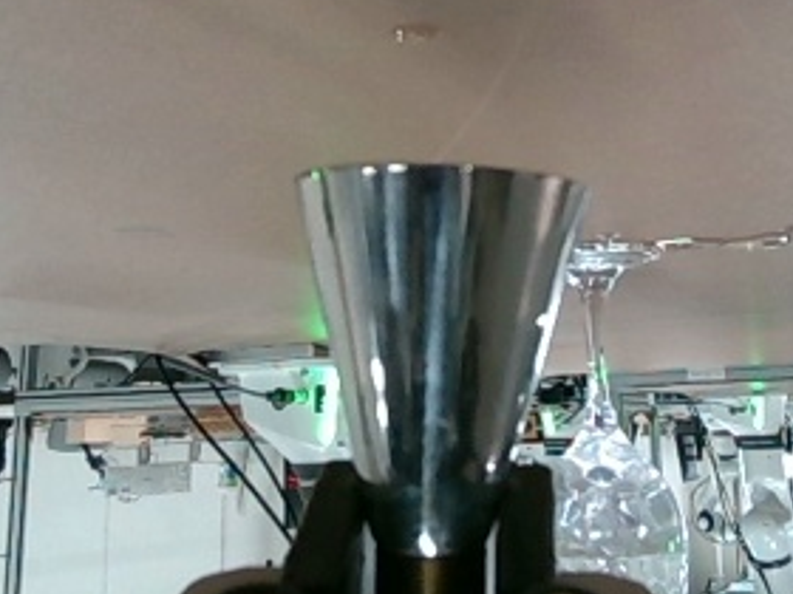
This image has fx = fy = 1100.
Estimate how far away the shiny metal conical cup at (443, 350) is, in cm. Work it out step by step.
True size ≈ 4.9 cm
Opposite edges: (443, 165), (443, 552)
Size in pixels = 552 - 165 = 387 px
Distance = focal length * true size / size in pixels = 1100 * 4.9 / 387 = 13.9 cm
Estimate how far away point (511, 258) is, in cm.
13.7
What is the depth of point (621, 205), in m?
0.433
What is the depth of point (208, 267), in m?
0.553
